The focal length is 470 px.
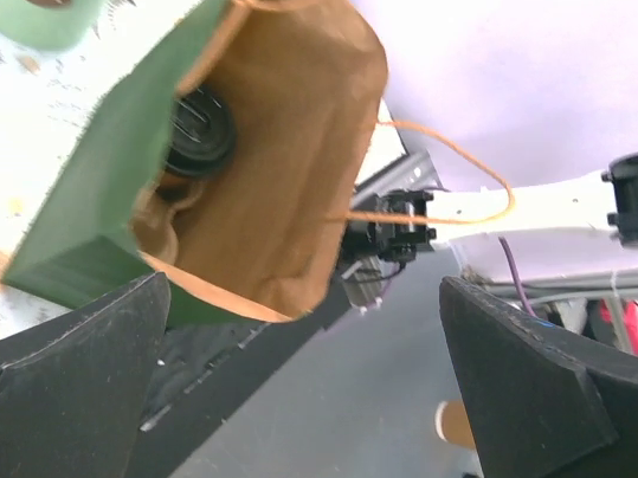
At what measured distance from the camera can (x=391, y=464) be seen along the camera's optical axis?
26.09 inches

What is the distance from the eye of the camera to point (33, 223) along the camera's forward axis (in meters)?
0.383

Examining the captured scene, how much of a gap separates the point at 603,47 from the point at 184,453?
0.720m

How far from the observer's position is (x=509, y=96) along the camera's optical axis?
72.4cm

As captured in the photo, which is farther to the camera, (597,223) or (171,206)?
(597,223)

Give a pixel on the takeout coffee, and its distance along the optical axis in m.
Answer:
(200, 131), 0.380 m

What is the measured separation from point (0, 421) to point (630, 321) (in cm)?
159.0

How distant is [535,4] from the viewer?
0.647 meters

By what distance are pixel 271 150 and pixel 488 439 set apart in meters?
0.306

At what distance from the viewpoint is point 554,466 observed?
8.3 cm

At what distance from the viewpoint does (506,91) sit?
72.3 cm

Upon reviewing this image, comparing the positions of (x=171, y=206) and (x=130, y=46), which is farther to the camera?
(x=130, y=46)

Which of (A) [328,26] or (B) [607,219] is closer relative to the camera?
(A) [328,26]

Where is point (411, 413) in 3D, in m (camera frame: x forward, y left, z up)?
(0.712, -0.140, -0.265)

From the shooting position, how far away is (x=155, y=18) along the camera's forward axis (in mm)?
513

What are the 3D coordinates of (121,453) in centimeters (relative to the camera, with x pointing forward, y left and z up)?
(11.4, 4.9, -5.3)

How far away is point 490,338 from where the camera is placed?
0.111m

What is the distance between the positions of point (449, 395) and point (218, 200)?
0.574 meters
